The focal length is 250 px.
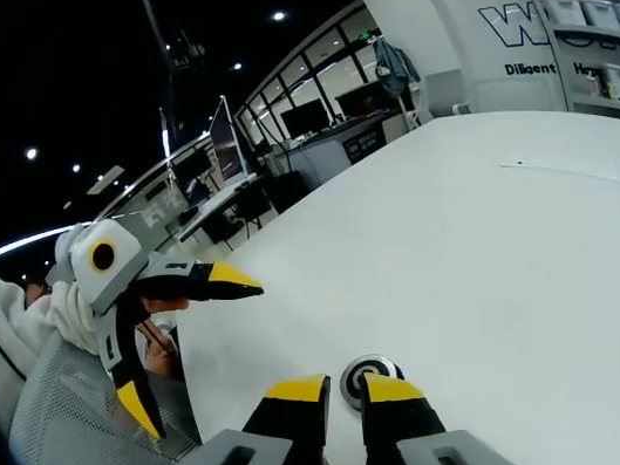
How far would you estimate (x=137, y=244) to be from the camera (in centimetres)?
19.4

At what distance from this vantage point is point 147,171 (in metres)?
4.44

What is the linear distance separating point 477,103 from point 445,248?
1156mm

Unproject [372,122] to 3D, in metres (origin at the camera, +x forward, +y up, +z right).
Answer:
(2.027, 1.000, 0.527)

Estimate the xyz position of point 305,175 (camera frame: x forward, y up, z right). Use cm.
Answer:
(249.8, 58.8, -5.4)

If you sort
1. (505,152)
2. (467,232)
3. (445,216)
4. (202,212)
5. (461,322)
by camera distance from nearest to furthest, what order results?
(461,322)
(467,232)
(445,216)
(505,152)
(202,212)

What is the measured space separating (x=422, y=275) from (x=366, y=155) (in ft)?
6.71

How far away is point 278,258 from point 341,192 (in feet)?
0.75

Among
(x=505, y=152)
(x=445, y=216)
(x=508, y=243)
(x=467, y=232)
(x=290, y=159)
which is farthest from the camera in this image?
(x=290, y=159)

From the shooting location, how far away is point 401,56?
68.30 inches

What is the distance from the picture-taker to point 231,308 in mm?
352

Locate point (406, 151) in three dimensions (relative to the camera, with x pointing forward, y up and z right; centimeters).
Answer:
(63.4, 23.2, 26.1)

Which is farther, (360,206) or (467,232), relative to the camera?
(360,206)

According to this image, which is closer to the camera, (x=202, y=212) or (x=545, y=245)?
(x=545, y=245)

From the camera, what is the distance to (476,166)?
370 millimetres

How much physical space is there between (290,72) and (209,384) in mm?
4757

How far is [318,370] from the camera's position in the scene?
0.622 ft

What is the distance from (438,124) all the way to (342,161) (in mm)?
1288

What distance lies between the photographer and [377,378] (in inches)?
3.56

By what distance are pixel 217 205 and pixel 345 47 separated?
11.702 ft

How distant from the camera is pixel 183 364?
28.5 centimetres

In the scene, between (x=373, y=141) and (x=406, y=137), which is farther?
(x=373, y=141)

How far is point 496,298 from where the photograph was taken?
0.16 metres
